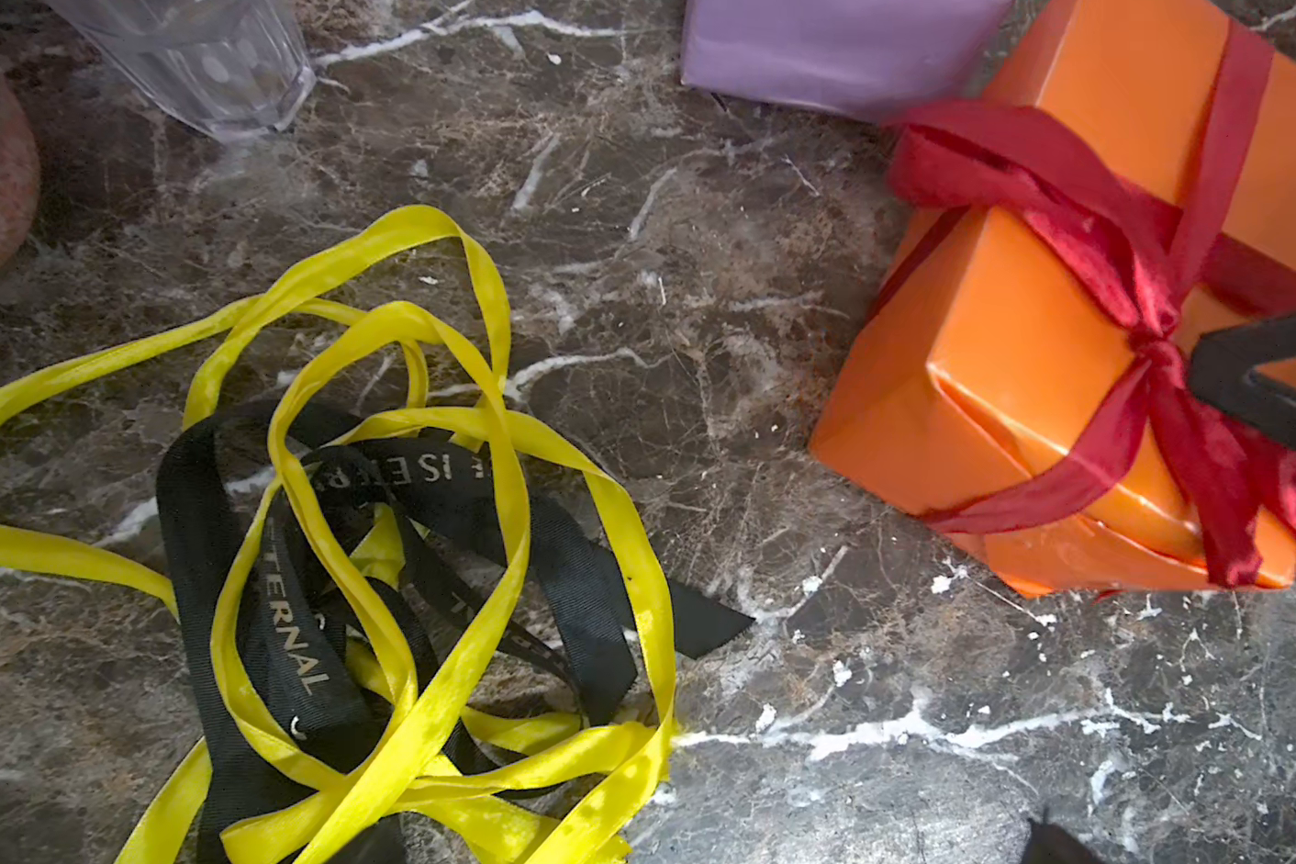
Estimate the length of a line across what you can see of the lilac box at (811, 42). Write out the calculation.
True span ≈ 13.4 cm
Edges: (684, 42), (988, 42)
Span in pixels = 988 - 684 = 304 px
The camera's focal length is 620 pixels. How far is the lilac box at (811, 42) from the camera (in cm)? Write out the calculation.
Distance = focal length * true span / span in pixels = 620 * 13.4 / 304 = 27.3 cm
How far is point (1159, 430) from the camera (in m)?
0.193
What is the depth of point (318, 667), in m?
0.226
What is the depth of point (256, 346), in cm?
25.7
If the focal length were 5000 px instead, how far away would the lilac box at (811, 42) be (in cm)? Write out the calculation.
Distance = focal length * true span / span in pixels = 5000 * 13.4 / 304 = 220.4 cm
